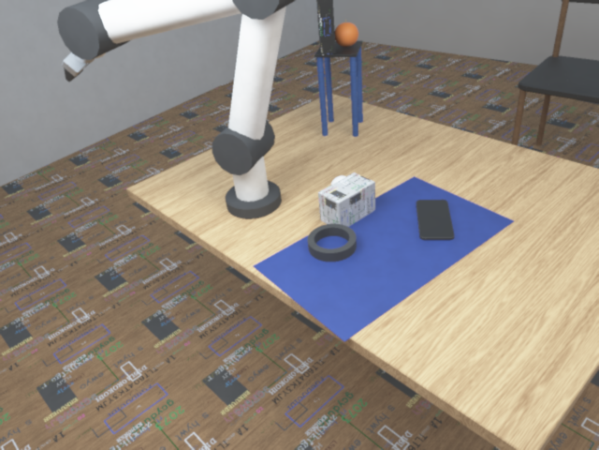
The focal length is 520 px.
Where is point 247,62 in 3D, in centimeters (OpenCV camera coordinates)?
(-10.3, -32.1, 102.7)

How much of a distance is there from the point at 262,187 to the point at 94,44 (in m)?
0.47

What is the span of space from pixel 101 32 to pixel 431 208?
2.611 ft

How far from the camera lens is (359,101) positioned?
1588 mm

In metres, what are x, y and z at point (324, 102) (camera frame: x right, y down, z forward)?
(0.072, -0.356, 1.513)

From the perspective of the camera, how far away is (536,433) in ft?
2.41

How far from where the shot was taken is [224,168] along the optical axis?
119.2 cm

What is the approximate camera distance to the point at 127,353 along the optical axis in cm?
178.1

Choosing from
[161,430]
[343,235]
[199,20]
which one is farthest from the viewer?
[161,430]

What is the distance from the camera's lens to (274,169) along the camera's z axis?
143.5cm

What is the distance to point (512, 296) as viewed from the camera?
95.5 cm

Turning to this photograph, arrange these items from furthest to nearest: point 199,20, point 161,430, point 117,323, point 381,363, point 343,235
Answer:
point 117,323 → point 161,430 → point 343,235 → point 199,20 → point 381,363

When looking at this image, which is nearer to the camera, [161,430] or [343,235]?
[343,235]

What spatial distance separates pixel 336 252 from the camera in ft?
3.50

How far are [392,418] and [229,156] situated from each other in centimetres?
88.4

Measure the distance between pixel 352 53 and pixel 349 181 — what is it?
42.6cm

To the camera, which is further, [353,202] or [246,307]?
[246,307]

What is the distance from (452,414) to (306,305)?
0.32 meters

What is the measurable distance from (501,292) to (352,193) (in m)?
0.37

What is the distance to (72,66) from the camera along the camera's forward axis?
3.872ft

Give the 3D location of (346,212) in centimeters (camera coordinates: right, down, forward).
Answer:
(10.5, -2.8, 115.3)

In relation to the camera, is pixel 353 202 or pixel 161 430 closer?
pixel 353 202

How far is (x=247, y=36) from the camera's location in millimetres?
996
